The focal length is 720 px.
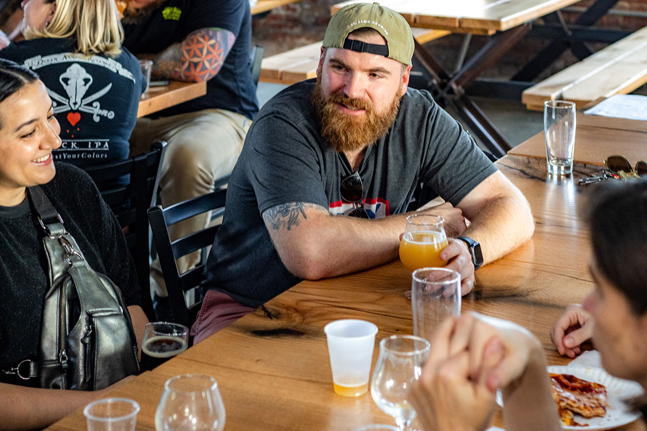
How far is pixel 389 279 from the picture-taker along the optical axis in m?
1.65

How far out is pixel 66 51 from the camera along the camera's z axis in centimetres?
285

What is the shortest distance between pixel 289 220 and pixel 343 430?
0.78 meters

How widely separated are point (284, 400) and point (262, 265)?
82 cm

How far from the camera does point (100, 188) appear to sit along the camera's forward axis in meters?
2.69

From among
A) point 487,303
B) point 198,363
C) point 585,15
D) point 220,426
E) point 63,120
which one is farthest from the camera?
point 585,15

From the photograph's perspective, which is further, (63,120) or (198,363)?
(63,120)

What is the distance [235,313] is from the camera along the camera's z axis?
1.92m

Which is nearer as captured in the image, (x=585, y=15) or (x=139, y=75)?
(x=139, y=75)

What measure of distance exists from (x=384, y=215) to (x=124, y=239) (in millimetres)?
737

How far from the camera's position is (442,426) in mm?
889

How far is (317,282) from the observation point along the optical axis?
1.66 m

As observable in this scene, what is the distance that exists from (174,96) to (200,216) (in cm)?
59

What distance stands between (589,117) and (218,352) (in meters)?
2.30

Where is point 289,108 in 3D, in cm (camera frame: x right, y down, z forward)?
(-9, -30, 199)

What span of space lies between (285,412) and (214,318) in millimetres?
864

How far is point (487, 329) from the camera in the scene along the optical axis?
0.91 meters

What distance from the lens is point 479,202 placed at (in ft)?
6.91

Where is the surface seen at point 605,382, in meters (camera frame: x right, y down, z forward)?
(0.47, 0.28, 1.20)

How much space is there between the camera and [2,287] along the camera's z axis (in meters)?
1.55

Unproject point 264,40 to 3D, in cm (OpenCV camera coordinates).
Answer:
(-70, -209, 855)

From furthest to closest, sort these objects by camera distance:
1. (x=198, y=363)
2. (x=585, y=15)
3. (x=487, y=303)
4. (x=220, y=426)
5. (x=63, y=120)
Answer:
(x=585, y=15) > (x=63, y=120) > (x=487, y=303) > (x=198, y=363) > (x=220, y=426)

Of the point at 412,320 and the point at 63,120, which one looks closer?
the point at 412,320
